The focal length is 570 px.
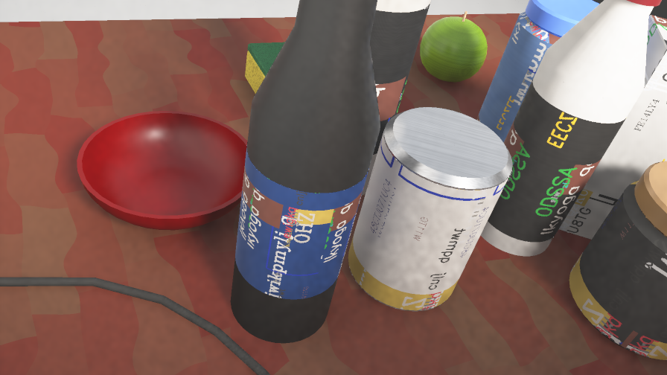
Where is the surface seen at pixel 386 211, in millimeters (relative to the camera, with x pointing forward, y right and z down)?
(321, 30, 14)

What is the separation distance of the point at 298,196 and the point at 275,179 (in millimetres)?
13

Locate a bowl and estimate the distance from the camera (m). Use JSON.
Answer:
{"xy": [164, 169], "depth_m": 0.416}

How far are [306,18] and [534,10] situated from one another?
266 millimetres

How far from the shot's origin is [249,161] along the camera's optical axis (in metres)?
0.27

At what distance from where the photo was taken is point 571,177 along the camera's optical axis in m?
0.37

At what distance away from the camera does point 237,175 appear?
0.41 metres

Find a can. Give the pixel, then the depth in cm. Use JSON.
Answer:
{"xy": [426, 206], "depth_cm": 30.3}

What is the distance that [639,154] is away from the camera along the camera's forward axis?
15.67 inches

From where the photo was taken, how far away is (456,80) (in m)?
0.60

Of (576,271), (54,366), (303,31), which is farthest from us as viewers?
(576,271)

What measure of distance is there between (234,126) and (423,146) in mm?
218

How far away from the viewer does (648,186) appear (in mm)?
336

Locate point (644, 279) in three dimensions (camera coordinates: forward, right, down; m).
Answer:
(0.336, 0.183, 0.054)

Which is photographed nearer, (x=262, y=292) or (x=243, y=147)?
(x=262, y=292)

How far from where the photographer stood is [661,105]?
0.37 metres

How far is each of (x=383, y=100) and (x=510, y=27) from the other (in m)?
0.47

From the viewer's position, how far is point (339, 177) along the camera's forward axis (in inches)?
9.92

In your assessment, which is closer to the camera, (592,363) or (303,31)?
(303,31)
